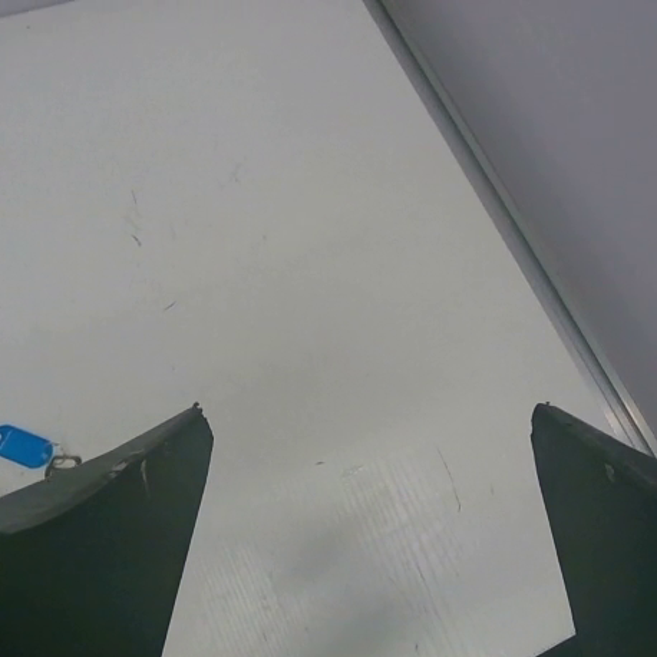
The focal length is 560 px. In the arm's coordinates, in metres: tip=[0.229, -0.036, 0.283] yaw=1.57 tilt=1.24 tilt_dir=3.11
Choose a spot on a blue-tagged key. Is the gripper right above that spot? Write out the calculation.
Blue-tagged key: pixel (10, 443)
Going straight down, the gripper lands at: (346, 509)
Error right in the picture ≈ -0.242 m
Error up in the picture ≈ 0.044 m
Picture right, in the arm's axes = (cos(yaw), sin(yaw)) = (cos(1.57), sin(1.57)) = (0.001, 1.000)
Picture up, in the arm's axes = (-sin(yaw), cos(yaw)) = (-1.000, 0.001)
Move = error right × picture right + error up × picture up = -0.242 × (0.001, 1.000) + 0.044 × (-1.000, 0.001) = (-0.044, -0.242) m
Goal = tip + move = (0.229, -0.036) + (-0.044, -0.242) = (0.185, -0.278) m
Length of the move = √((-0.044)² + (-0.242)²) = 0.246 m
Lined up (within 0.02 m)? 0.246 ≥ 0.02, so no
